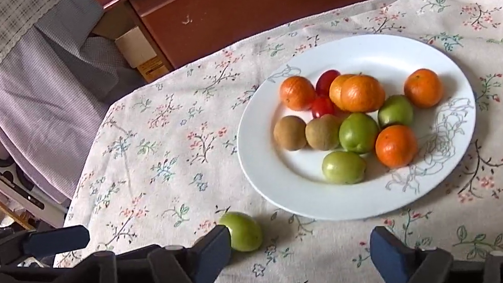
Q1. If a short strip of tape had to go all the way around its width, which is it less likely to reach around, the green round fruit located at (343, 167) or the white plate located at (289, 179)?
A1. the white plate

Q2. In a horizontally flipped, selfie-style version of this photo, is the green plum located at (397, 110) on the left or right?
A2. left

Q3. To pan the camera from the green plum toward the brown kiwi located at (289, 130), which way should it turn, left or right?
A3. left

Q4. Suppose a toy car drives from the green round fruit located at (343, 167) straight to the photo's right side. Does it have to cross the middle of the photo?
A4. no

